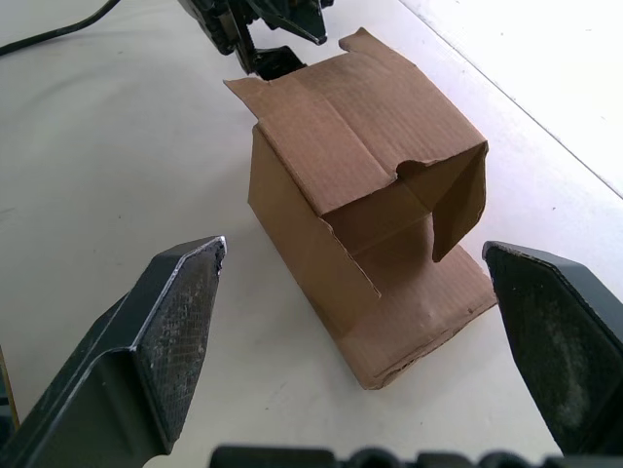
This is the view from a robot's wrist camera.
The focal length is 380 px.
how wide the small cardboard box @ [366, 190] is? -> 4.7 in
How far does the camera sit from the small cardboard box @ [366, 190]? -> 6.7 in
